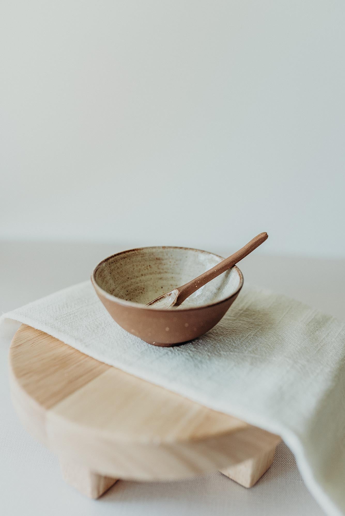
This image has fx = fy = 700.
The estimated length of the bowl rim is 10.7 cm.
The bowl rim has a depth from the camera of 48.0 cm.
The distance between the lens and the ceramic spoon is 55.7 cm.
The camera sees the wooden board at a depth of 44.4 cm.
